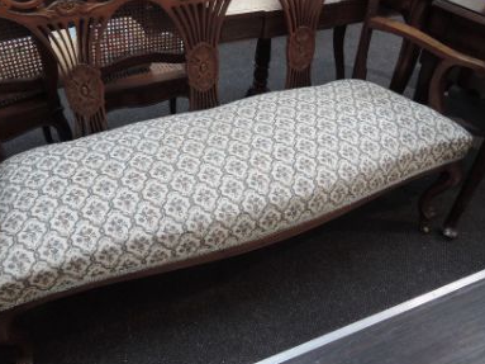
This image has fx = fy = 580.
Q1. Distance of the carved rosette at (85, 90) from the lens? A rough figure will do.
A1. 171 cm.

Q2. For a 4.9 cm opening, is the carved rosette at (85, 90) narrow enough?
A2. No.

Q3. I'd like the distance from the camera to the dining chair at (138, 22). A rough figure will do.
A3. 181 cm.

